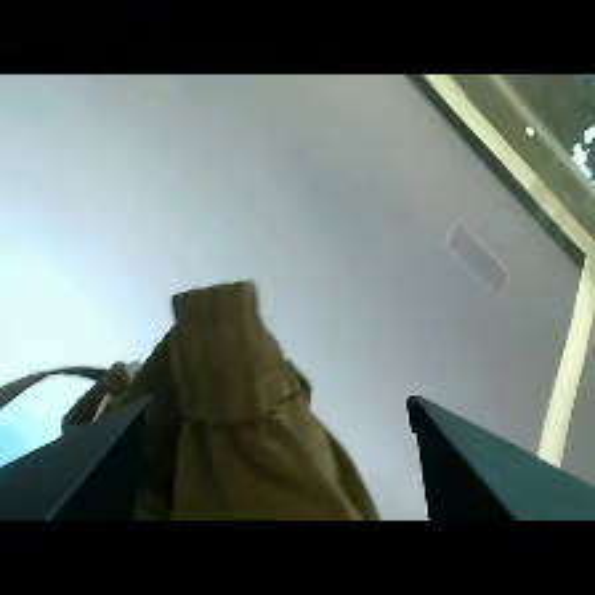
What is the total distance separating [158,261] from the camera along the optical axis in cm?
38.7

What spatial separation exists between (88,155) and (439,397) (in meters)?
0.297

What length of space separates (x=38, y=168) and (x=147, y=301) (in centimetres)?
10.0

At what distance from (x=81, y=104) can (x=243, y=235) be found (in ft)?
0.432

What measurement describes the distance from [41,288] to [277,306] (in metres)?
0.151

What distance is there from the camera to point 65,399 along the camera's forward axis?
1.123 ft

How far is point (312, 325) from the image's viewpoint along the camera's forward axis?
42.7 cm

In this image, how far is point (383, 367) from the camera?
17.91 inches

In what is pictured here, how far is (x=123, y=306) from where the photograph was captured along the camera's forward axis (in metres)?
0.371

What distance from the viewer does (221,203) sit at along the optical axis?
43.3 cm

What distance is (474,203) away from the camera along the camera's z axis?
0.567 m

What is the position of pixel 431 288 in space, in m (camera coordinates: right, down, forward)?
(0.120, -0.016, 0.500)

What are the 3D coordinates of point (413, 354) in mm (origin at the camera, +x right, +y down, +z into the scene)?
(99, 34, 467)

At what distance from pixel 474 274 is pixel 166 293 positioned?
0.272 metres

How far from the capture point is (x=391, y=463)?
43.6cm

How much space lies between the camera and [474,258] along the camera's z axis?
53.8cm

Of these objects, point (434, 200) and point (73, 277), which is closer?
point (73, 277)

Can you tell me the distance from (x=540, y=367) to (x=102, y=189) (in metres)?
0.386

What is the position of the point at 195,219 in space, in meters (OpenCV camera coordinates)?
(-0.054, -0.058, 0.415)

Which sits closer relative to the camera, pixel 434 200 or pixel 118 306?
pixel 118 306
